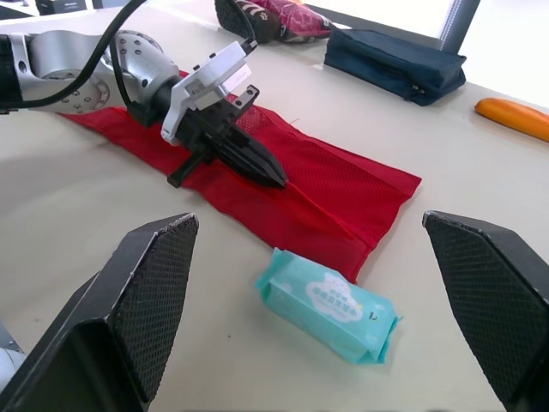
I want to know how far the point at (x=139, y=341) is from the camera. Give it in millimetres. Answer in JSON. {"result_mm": 64}
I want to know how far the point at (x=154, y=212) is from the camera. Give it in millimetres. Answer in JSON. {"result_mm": 295}
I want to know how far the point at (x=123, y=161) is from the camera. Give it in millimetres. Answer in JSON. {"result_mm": 345}
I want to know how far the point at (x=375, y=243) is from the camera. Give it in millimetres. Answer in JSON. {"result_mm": 284}
